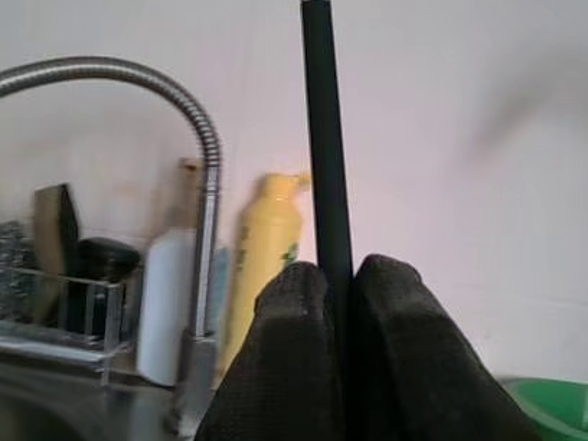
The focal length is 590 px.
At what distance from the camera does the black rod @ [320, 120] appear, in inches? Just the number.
4

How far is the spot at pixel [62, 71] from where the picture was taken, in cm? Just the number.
36

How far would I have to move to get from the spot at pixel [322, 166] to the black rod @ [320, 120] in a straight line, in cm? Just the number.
1

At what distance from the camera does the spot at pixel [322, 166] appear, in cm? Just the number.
11

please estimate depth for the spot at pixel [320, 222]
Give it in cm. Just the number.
10

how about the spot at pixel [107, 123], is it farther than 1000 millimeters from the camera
No.

